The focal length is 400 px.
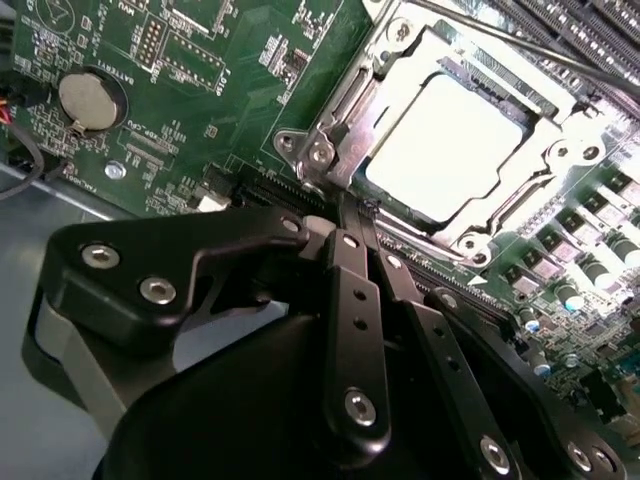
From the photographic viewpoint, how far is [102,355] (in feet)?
0.218

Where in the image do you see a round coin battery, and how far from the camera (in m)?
[91, 97], 0.135 m

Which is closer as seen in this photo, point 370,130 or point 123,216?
point 370,130

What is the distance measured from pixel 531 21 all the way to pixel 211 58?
0.101 m

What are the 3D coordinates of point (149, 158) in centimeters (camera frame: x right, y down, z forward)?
(-6.6, -3.1, 15.3)

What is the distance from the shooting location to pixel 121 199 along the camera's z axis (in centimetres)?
16.3

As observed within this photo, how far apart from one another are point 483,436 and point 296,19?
0.123 metres

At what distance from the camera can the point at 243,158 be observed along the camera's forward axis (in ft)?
0.493

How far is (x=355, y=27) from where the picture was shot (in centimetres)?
12.4

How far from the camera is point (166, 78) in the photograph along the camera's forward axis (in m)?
0.136

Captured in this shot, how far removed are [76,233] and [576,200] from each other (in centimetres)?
16.5

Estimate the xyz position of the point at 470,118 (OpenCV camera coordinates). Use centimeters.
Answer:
(4.9, -3.9, 12.8)

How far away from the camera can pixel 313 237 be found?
123 millimetres

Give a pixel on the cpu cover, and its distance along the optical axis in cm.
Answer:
[540,165], 14.2 cm

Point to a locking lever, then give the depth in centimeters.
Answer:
(520,41), 12.1 centimeters

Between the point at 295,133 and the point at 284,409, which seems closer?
the point at 284,409

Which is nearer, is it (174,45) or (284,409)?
(284,409)

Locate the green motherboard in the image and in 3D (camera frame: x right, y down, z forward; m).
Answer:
(201, 90), at (-0.041, -0.051, 0.137)

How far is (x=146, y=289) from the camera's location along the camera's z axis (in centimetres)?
6.9

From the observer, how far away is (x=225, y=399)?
63 mm

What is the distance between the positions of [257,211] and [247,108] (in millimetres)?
50
